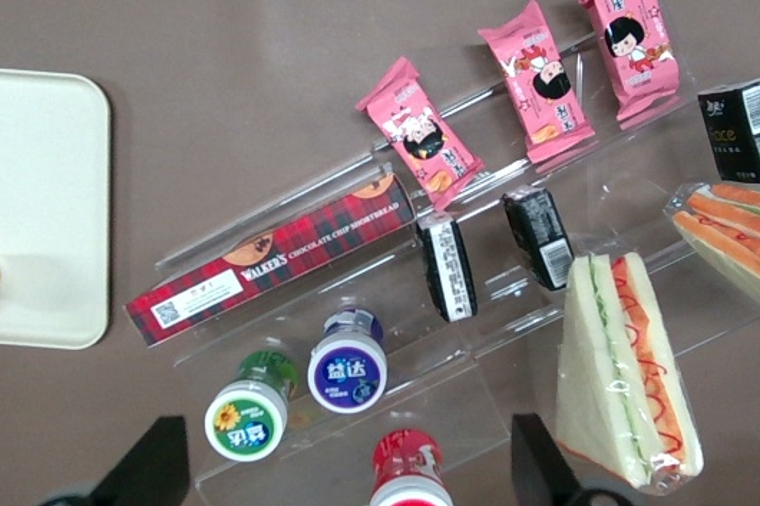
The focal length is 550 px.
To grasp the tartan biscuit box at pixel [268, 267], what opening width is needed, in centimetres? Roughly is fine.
4 centimetres, roughly.
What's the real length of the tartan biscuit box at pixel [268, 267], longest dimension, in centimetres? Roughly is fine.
Roughly 24 centimetres at its longest.
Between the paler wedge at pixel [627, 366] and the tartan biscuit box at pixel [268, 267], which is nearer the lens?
The paler wedge is nearer the lens.
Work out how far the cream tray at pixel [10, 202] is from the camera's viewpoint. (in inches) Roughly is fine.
Somewhere near 21 inches.
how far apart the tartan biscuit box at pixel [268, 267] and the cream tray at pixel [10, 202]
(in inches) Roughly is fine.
It's about 12 inches.
